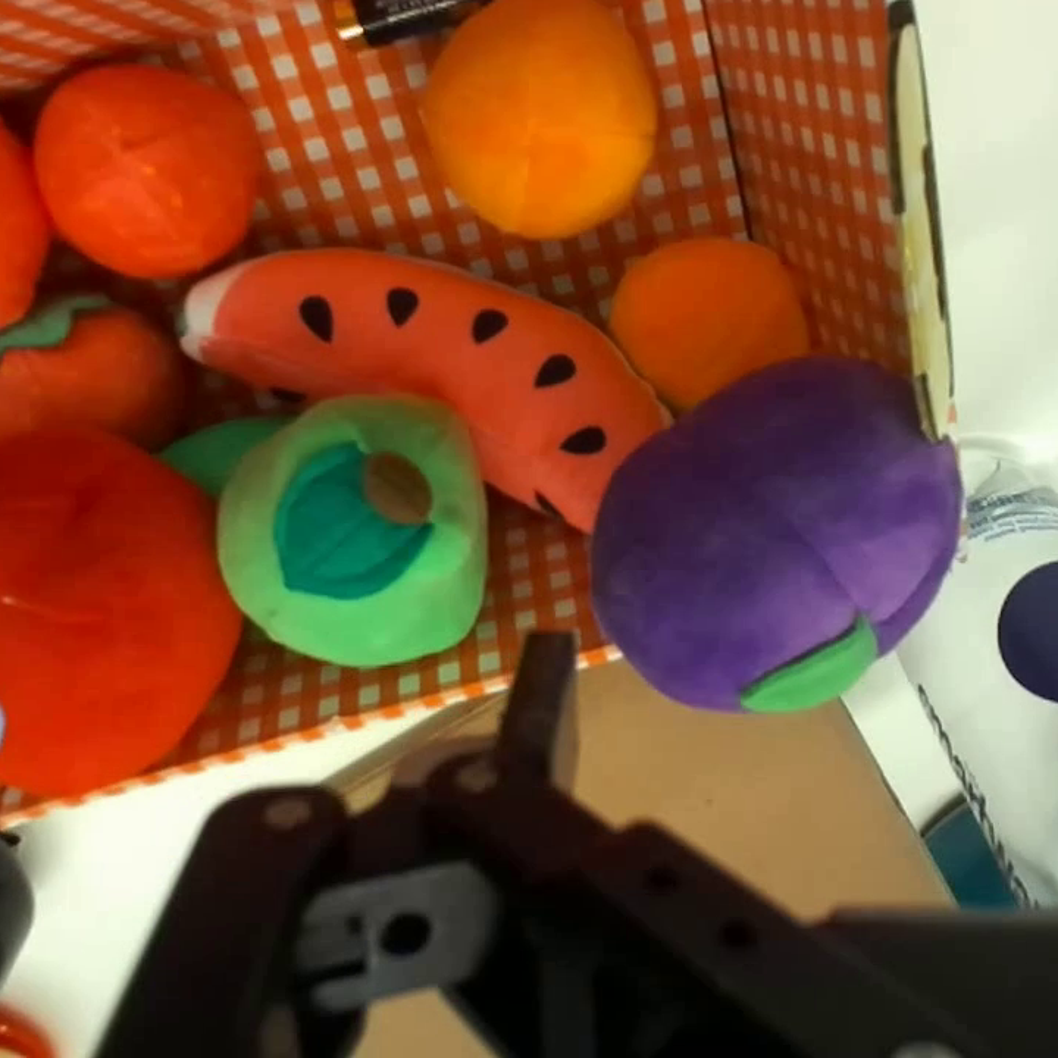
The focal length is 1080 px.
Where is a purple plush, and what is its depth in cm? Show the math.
Position in the image: (783, 504)
Edges: (622, 650), (927, 441)
Apparent size = √((927 - 622)² + (650 - 441)²) = 370 px
True size ≈ 7.5 cm
Depth = focal length · true size / apparent size = 1080 · 7.5 / 370 = 21.9 cm
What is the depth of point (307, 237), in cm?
29.8
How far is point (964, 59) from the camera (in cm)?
30.2
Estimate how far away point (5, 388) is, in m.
0.26
